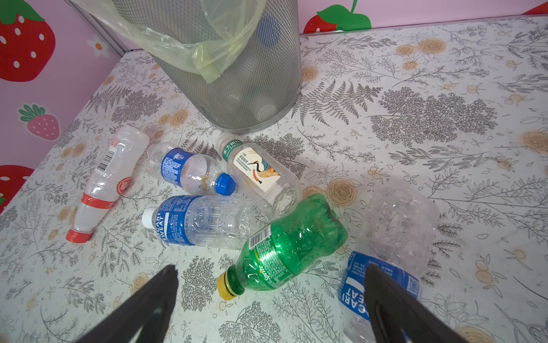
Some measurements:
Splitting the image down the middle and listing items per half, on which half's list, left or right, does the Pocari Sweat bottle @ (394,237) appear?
Right.

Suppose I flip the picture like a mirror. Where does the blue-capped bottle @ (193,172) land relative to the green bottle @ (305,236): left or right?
Right.

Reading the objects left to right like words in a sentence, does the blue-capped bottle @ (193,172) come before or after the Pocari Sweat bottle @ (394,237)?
Before.

